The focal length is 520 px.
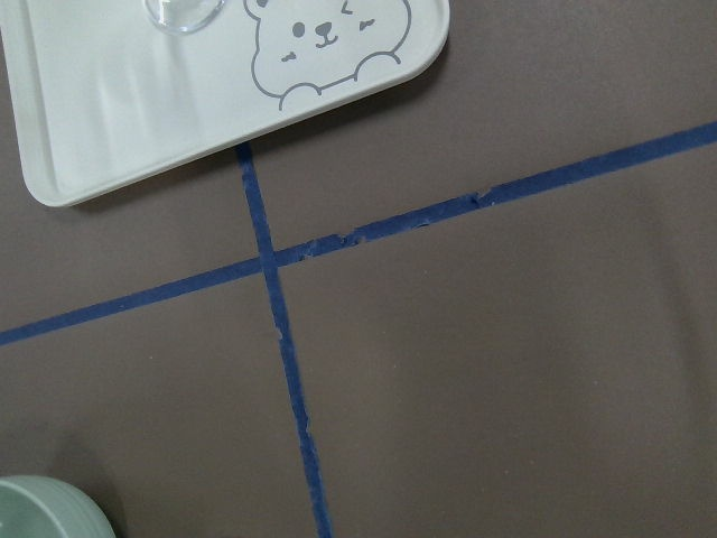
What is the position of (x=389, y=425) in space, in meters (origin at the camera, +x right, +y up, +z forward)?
(0.017, -0.090, 0.295)

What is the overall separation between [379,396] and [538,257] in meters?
0.117

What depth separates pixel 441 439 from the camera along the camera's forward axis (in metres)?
0.285

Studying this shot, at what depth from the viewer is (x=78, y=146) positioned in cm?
36.7

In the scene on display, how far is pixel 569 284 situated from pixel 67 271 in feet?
1.095

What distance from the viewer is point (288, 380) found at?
0.315 metres

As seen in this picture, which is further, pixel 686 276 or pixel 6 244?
pixel 6 244

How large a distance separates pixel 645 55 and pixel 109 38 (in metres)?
0.340

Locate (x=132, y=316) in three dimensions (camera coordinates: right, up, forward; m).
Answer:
(-0.154, -0.034, 0.352)

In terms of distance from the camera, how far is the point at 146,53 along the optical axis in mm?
352

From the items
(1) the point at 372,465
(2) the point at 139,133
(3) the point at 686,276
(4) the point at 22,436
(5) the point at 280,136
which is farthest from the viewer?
(4) the point at 22,436

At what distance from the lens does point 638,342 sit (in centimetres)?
25.7

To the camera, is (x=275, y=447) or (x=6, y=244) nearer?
(x=275, y=447)

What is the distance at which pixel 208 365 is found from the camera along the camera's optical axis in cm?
33.2

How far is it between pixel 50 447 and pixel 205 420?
0.133 m

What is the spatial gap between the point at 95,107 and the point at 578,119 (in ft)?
1.036

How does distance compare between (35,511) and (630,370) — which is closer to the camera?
(630,370)

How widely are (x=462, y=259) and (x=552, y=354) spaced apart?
0.224ft

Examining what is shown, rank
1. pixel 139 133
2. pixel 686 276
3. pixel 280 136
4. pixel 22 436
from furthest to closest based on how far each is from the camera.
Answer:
pixel 22 436, pixel 139 133, pixel 280 136, pixel 686 276

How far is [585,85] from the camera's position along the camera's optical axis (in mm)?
268

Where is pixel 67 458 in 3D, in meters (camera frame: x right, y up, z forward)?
(-0.207, -0.136, 0.365)

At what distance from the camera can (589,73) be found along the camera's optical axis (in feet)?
0.877

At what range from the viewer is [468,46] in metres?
0.287
